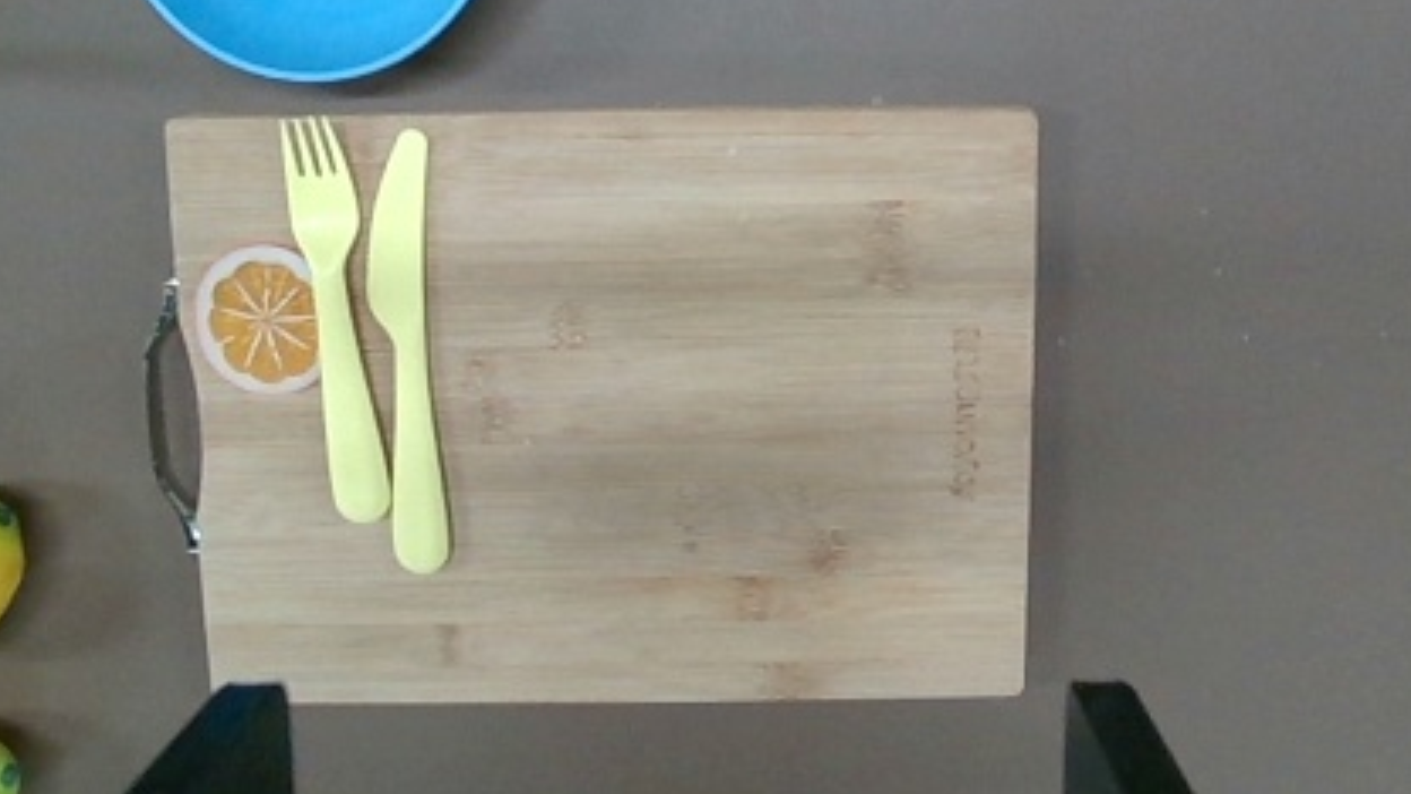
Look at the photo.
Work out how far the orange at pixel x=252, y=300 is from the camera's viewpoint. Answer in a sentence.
Its depth is about 496 millimetres.

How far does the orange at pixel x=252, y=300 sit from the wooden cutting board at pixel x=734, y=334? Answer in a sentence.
The distance is about 183 millimetres.

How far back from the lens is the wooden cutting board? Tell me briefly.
Looks like 505 millimetres.

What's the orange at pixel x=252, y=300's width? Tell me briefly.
About 44 millimetres, judging by the image.

